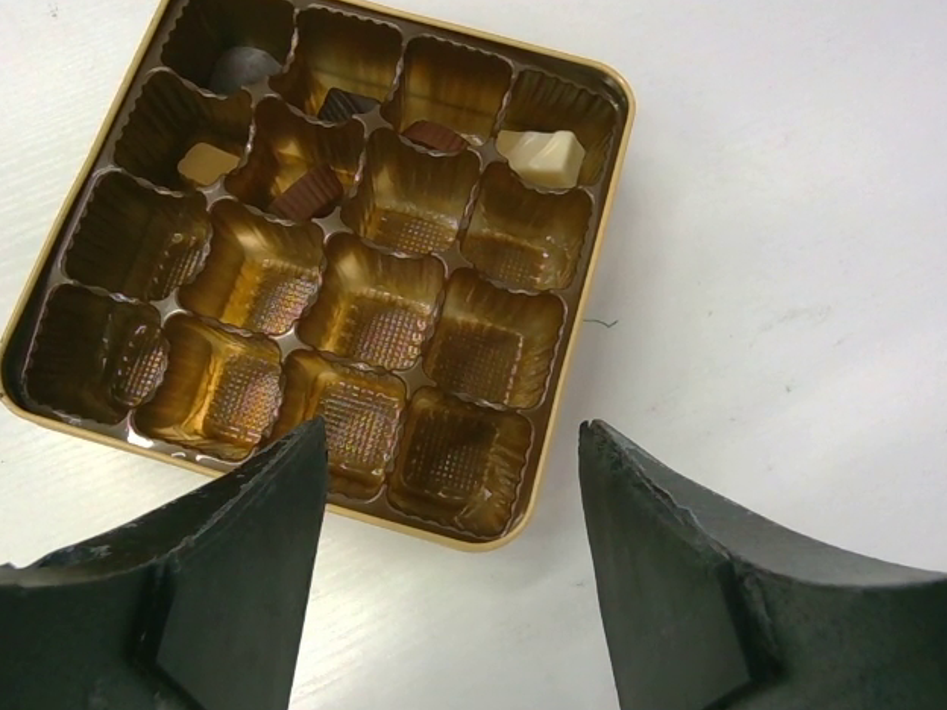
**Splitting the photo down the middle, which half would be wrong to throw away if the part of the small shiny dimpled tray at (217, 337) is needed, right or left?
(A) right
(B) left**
B

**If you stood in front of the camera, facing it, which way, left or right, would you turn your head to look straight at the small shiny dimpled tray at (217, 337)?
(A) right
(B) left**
A

